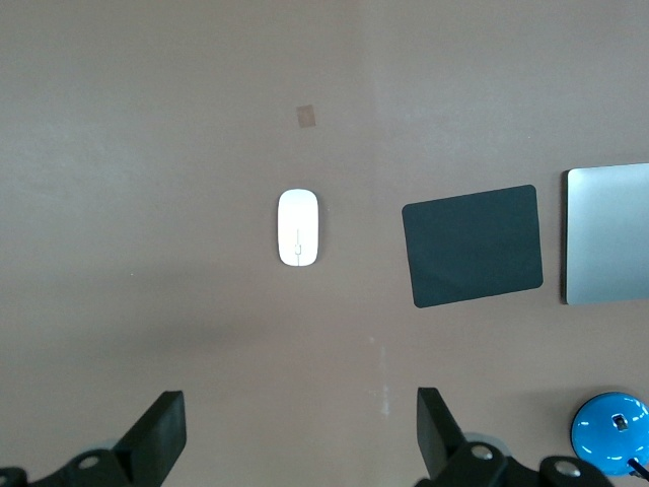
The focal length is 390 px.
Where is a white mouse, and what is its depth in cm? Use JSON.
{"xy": [298, 203], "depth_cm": 56.2}
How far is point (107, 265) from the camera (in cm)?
58.1
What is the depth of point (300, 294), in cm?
60.1
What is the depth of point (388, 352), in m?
0.621
